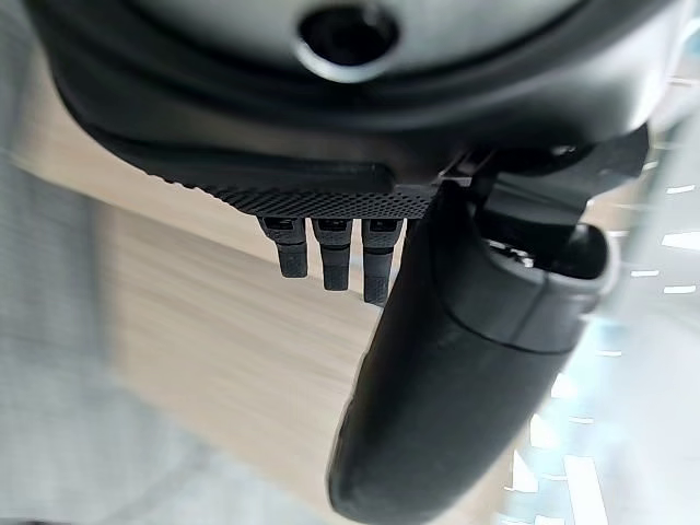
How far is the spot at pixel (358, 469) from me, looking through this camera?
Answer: 7.9 cm
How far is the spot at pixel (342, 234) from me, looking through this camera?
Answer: 14.0 cm
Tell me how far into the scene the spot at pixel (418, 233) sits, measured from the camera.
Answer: 6.2 cm
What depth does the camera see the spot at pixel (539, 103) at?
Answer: 4.2 cm
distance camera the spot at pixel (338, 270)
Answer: 17.9 cm
